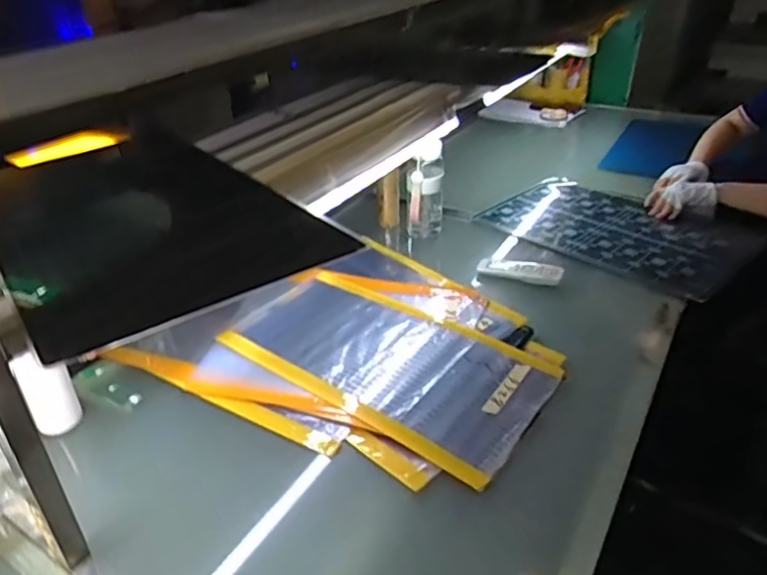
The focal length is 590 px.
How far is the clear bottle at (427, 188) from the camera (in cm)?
133.7
